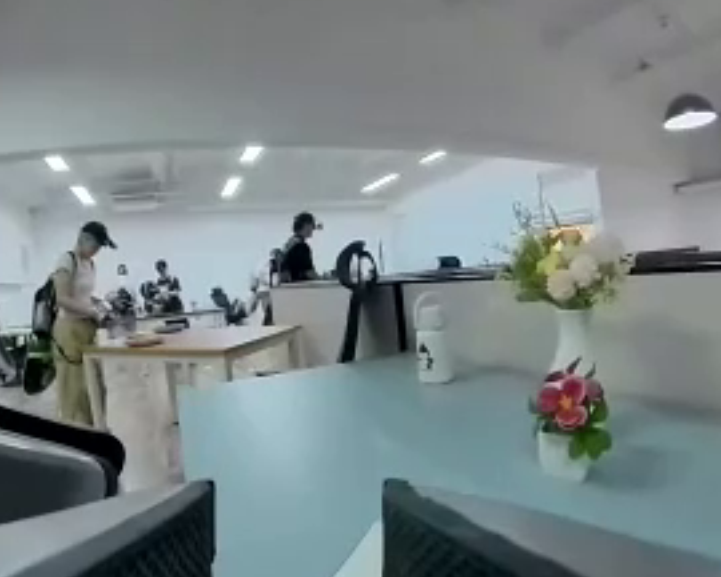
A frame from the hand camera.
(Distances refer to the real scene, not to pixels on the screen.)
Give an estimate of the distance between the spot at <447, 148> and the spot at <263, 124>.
Approximately 67.6 inches

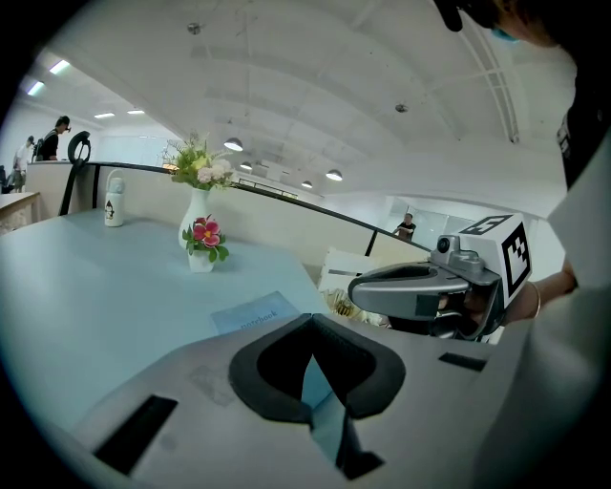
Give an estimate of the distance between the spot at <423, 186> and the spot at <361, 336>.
Approximately 155.2 inches

